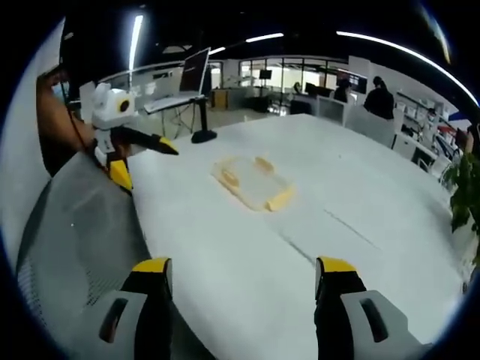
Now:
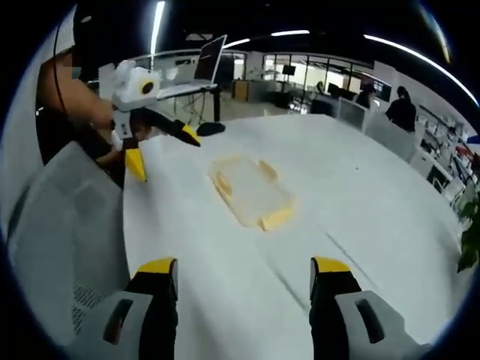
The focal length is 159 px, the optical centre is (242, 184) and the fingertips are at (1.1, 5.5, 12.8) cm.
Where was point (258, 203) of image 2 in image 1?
[261, 191]
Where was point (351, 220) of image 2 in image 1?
[344, 199]
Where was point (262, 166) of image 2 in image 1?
[258, 161]
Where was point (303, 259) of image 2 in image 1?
[309, 230]
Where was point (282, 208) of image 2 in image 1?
[282, 192]
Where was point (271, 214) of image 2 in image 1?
[274, 197]
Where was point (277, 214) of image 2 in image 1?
[279, 197]
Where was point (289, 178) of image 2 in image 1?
[284, 169]
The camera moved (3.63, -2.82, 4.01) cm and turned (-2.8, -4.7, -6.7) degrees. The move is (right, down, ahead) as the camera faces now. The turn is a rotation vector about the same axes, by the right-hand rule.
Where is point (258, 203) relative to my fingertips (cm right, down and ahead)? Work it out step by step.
Match in image 1: (261, 191)
Lens distortion: small
Corrected for the turn = (261, 191) rotated by (2.8, 4.7, 6.7) degrees = (274, 186)
Disparity in y = 186 - 203 = -17 px
Pixels from centre = 186 - 184 = 2 px
Depth = (focal length · move down - pixels from centre · move ahead) / disparity = (159 · (-2.82) - 2 · 4.01) / (-17) = (-448.38 - 8.02) / (-17) = -456.4 / (-17) = 26.8 cm
Right of the camera = (x - centre x) · depth / focal length = (258 - 242) · 26.8 / 159 = 2.7 cm
Down from the camera = (y - centre y) · depth / focal length = (203 - 184) · 26.8 / 159 = 3.2 cm
Offset = (right, down, depth) - fingertips = (2.7, 3.2, 26.8) - (1.1, 5.5, 12.8) = (1.6, -2.3, 14.0) cm
If I closed now, would that point be between the fingertips? no
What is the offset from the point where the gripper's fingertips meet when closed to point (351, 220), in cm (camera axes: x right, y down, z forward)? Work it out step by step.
Match in image 1: (344, 199)
Lens distortion: too large to triangulate
Estimated depth ≈ 24.3 cm
Right of the camera ≈ 20.4 cm
Down from the camera ≈ 6.8 cm
Offset = (right, down, depth) - fingertips = (20.4, 6.8, 24.3) - (1.1, 5.5, 12.8) = (19.3, 1.3, 11.5) cm
If I closed now, would that point be between the fingertips? no
